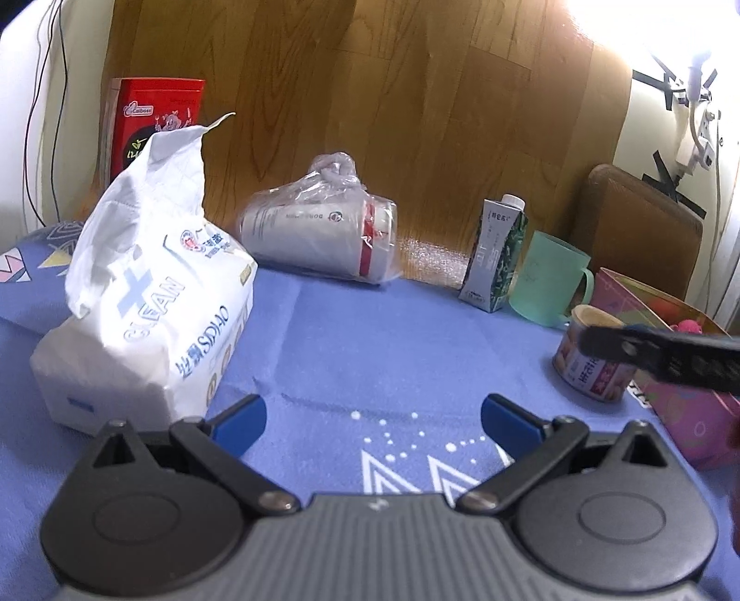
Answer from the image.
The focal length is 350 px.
The distance of the blue cloth near (352, 342) from the tissue pack near (153, 296) is about 14 cm.
Seen from the camera, pixel (527, 298) lies at a depth of 37 cm.
Relative to the tissue pack near (153, 296), pixel (106, 170) is further back by 10 cm.
The blue cloth near (352, 342) is at a depth of 24 cm.
The range from the camera to pixel (628, 164) is 38 cm.
The camera is separated from pixel (355, 349) by 24 cm.
Relative to the camera, pixel (574, 257) sits at a depth of 33 cm.
